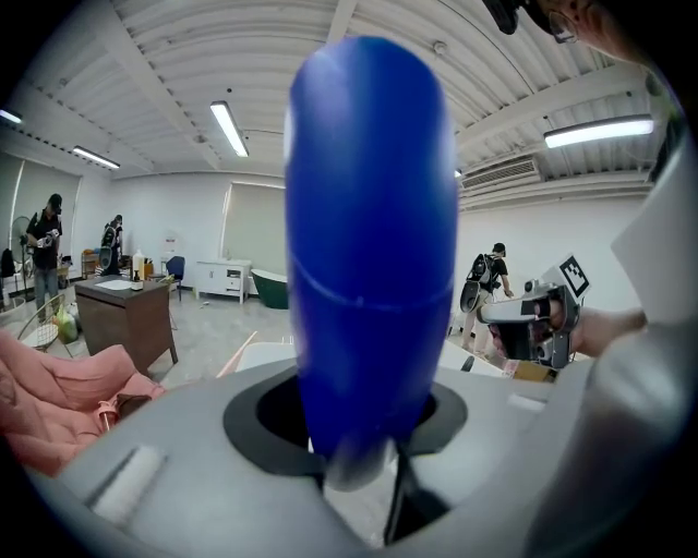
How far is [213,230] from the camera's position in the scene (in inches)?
114.28

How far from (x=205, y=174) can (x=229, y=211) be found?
106.4 centimetres

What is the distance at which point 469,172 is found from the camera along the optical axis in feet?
6.72

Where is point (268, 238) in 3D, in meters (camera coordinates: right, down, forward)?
(-1.721, -0.871, 3.437)

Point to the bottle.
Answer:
(371, 251)

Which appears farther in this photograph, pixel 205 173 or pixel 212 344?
pixel 205 173

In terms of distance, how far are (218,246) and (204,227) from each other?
0.55 metres

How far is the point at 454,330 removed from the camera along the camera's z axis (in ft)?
9.57

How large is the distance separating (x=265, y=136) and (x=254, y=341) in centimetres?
303.5

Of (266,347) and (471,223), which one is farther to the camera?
(471,223)

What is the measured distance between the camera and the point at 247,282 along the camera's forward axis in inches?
125.76

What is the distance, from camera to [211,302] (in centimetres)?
259.2

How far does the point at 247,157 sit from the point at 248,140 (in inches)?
25.91

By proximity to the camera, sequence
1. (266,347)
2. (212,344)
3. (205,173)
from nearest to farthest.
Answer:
(266,347), (212,344), (205,173)

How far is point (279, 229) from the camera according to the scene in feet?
11.46

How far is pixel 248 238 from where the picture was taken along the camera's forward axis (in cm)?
327.4

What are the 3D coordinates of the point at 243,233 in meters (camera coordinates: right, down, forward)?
(-2.245, -0.953, 3.225)

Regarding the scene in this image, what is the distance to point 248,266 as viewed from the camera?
310.0 cm
